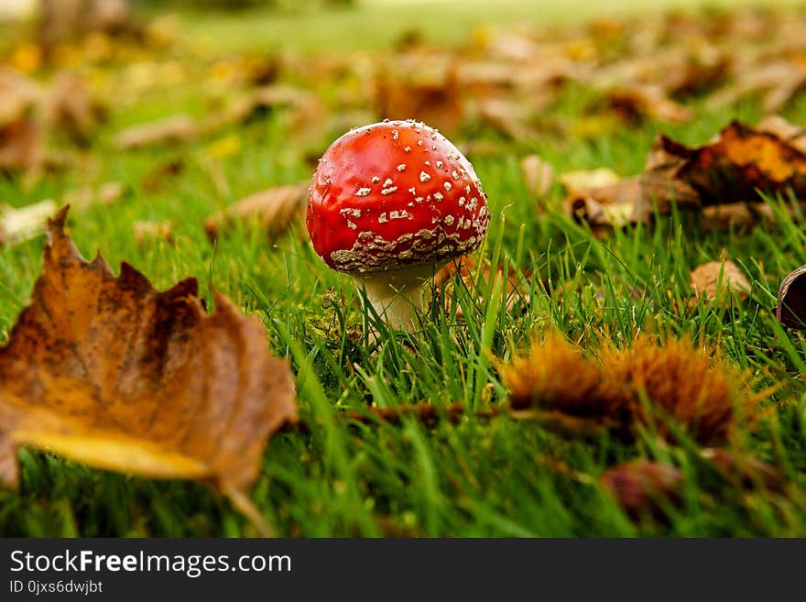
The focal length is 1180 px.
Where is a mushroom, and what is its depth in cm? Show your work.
Position in the image: (394, 212)
Edges: (390, 325), (397, 122)
Span in pixels = √((397 − 390)² + (325 − 122)²) = 203 px
Actual span ≈ 7.5 cm
Depth = focal length × actual span / span in pixels = 1180 × 7.5 / 203 = 43.6 cm
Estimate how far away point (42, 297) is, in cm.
37.7
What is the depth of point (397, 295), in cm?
46.9
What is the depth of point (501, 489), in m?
0.347
